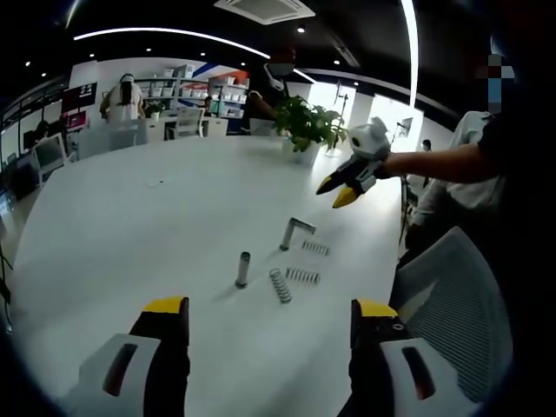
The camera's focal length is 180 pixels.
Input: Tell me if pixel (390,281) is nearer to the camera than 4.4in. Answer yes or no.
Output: No
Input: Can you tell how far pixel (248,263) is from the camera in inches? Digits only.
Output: 8.2
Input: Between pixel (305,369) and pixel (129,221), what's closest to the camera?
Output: pixel (305,369)
